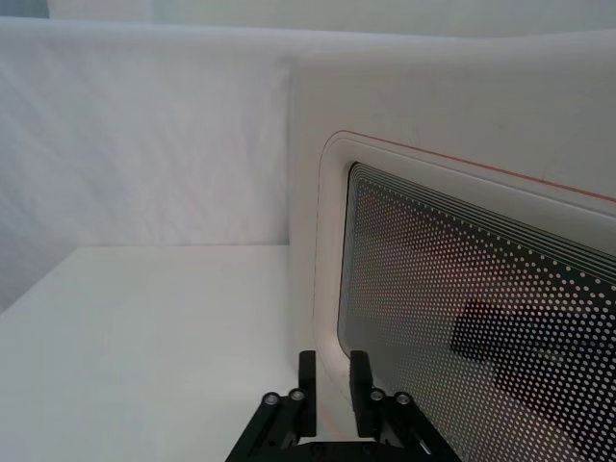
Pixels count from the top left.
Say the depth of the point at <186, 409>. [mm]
315 mm
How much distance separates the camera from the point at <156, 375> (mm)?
343 mm
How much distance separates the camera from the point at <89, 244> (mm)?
551 mm
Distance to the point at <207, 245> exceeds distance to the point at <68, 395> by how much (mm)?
252 mm
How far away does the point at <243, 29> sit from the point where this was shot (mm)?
471 mm
